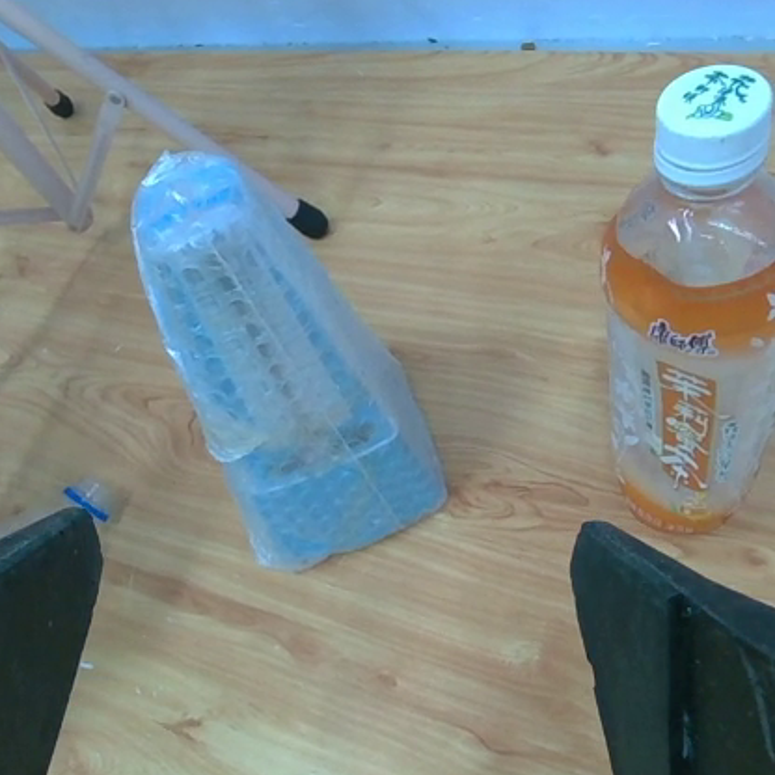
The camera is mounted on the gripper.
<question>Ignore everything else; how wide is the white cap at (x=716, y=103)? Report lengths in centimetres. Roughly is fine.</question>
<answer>3 cm</answer>
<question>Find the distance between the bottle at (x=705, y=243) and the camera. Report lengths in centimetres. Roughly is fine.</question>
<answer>23 cm</answer>
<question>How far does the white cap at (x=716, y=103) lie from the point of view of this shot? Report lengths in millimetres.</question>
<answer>213 mm</answer>
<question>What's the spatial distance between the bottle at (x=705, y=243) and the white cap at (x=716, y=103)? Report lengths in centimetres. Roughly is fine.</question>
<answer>4 cm</answer>
